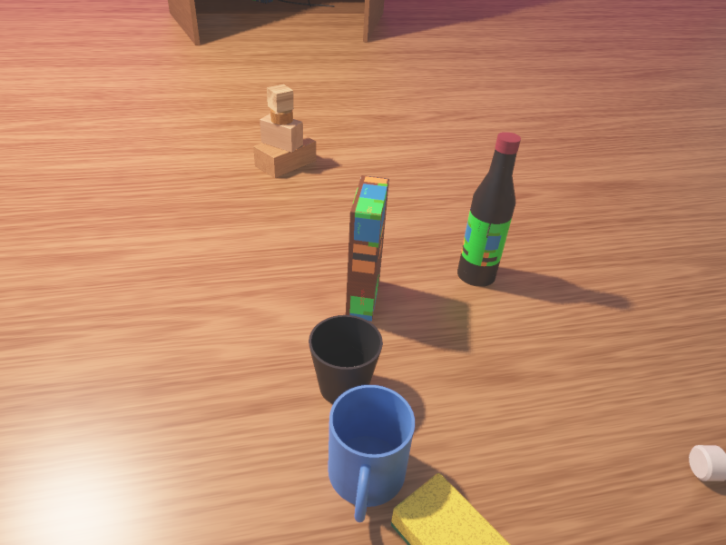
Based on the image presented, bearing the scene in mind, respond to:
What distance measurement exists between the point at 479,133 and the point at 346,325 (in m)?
0.77

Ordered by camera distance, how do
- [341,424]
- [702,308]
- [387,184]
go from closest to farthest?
[341,424] → [387,184] → [702,308]

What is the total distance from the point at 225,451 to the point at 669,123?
131.6 cm

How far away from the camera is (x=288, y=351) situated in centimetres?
70.9

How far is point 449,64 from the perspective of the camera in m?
1.61

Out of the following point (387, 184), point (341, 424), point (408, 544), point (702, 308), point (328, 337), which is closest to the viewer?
point (408, 544)

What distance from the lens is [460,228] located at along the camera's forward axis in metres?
0.95

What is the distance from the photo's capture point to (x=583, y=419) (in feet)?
2.13

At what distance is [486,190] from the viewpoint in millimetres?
741

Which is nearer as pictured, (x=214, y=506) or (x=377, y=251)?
(x=214, y=506)

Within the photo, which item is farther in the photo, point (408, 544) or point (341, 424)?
point (341, 424)

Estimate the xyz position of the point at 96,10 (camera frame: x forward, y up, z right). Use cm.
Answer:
(184.6, 88.8, -90.3)

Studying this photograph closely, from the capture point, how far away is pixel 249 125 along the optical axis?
4.001ft

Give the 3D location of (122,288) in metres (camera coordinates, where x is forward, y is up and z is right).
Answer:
(0.784, -0.023, -0.347)

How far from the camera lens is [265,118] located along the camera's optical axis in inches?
40.78

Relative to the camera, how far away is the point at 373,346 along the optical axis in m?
0.64

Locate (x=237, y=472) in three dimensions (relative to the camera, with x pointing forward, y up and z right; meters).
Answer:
(0.573, -0.211, -0.132)

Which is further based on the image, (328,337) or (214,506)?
(328,337)

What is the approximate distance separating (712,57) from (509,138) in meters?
1.56

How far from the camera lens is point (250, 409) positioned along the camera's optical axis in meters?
0.64

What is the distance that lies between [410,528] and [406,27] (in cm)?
175.6

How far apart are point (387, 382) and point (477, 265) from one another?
24.0cm

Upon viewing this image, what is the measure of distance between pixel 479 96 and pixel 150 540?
126.5cm
